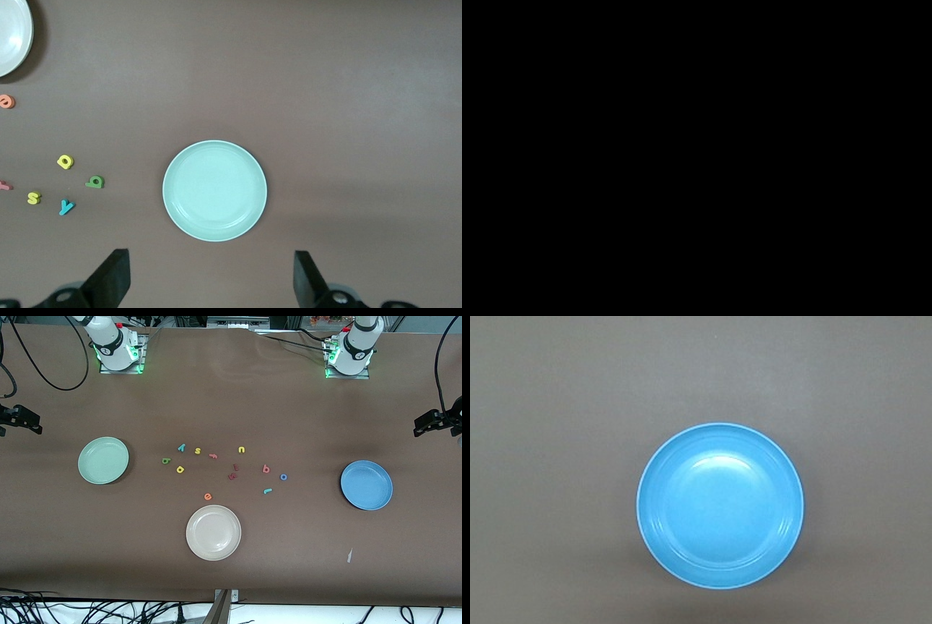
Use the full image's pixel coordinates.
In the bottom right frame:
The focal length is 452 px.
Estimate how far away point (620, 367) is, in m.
0.534
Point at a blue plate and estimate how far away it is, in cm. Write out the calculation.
Position in the image: (720, 507)
Edges: (636, 506), (805, 506)
Span in pixels = 805 - 636 = 169 px
Actual span ≈ 20.0 cm
Distance from the camera = focal length * actual span / span in pixels = 452 * 20.0 / 169 = 53.5 cm
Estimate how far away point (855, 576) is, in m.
0.567
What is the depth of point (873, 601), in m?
0.571
